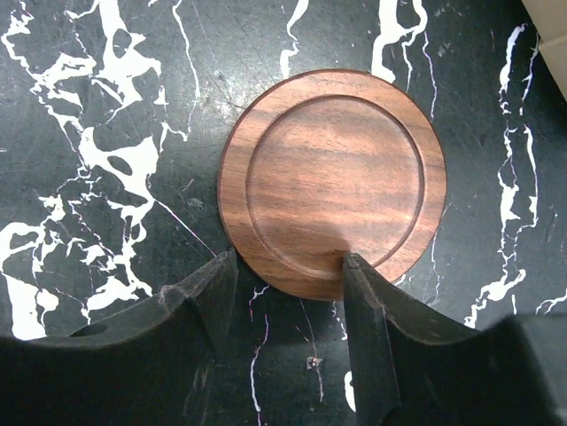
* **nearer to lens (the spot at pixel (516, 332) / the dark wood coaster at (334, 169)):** the spot at pixel (516, 332)
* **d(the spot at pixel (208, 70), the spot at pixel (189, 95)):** 0.012 m
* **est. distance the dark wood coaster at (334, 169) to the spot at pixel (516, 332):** 0.116 m
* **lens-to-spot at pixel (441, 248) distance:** 0.161 m
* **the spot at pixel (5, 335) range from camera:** 0.152 m
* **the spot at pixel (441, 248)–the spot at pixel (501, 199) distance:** 0.034 m
